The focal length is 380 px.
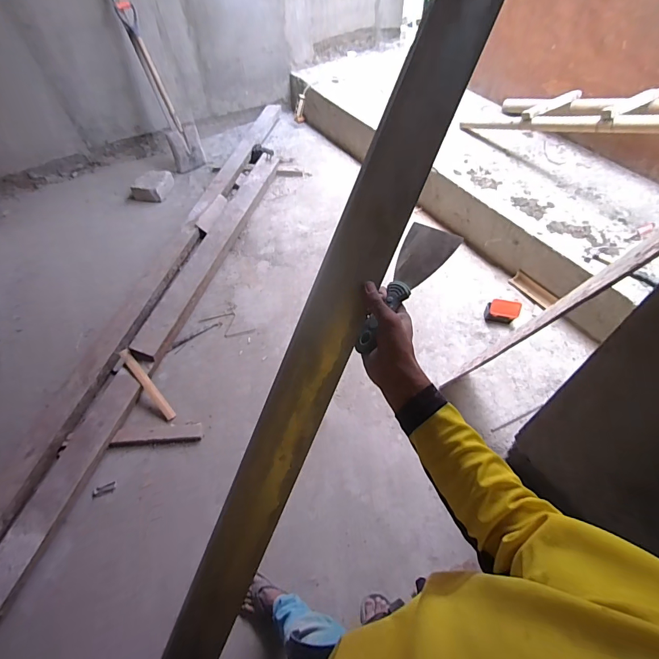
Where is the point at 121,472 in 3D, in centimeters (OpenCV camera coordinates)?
(-77.9, 53.6, 141.8)

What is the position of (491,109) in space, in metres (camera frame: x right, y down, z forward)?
(0.995, -1.348, 2.318)

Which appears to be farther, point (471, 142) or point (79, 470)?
point (471, 142)

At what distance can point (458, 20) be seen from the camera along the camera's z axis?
41.4 cm

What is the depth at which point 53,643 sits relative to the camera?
121.2cm

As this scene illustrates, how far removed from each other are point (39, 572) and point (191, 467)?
535 millimetres

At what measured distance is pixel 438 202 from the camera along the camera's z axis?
2058mm

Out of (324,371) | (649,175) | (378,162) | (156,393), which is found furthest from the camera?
(649,175)

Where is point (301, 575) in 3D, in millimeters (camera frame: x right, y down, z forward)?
(-93, 832, 1276)

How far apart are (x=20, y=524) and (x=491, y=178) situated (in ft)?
8.105

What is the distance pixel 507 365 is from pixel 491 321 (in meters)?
0.235

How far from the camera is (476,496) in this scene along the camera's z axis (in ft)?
1.335

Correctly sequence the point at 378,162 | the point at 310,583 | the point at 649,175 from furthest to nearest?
the point at 649,175, the point at 310,583, the point at 378,162

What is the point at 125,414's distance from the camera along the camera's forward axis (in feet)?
4.942

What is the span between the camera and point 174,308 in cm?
170.6

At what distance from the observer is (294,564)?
1293mm

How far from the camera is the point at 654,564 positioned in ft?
0.886

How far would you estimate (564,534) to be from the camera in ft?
1.103

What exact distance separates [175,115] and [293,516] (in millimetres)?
2410

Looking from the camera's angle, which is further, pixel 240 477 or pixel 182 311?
pixel 182 311

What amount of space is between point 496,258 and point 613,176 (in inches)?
28.55

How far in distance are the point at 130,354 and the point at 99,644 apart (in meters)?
0.993

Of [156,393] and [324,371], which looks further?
[156,393]
